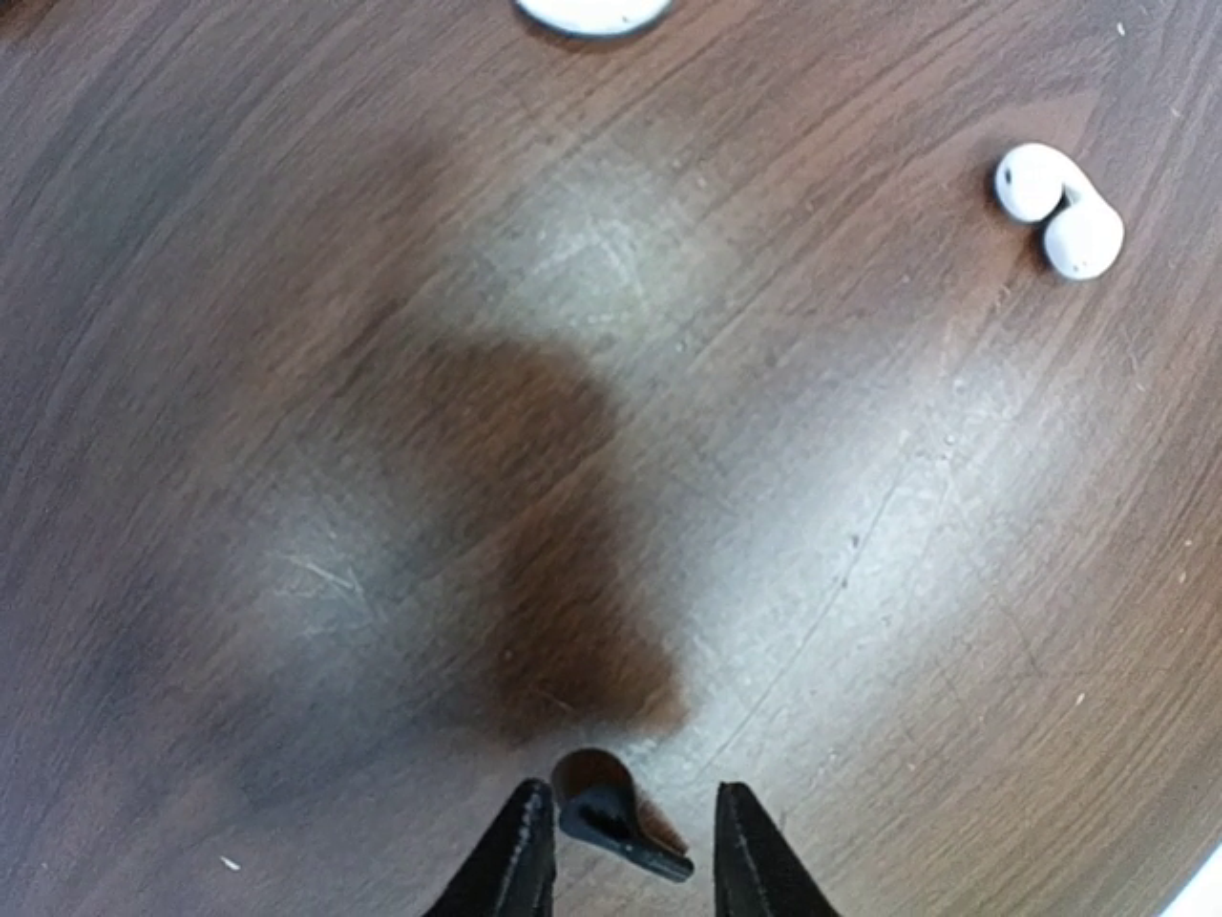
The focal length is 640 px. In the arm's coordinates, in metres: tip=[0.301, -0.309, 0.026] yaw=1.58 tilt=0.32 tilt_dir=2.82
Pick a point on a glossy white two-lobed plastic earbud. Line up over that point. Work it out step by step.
Glossy white two-lobed plastic earbud: at (1037, 180)
Going straight down, the gripper lands at: (624, 758)
Error right in the image ≈ 0.073 m
Error up in the image ≈ 0.106 m
Image right, in the arm's axes = (cos(yaw), sin(yaw)) = (cos(1.58), sin(1.58)) = (-0.009, 1.000)
Image up, in the arm's axes = (-sin(yaw), cos(yaw)) = (-1.000, -0.009)
Move = error right × image right + error up × image up = 0.073 × (-0.009, 1.000) + 0.106 × (-1.000, -0.009) = (-0.107, 0.072) m
Target = tip + move = (0.301, -0.309) + (-0.107, 0.072) = (0.194, -0.237) m
Length of the move = √((-0.107)² + 0.072²) = 0.129 m
Lined up before moving (within 0.02 m)? 0.129 ≥ 0.02, so no
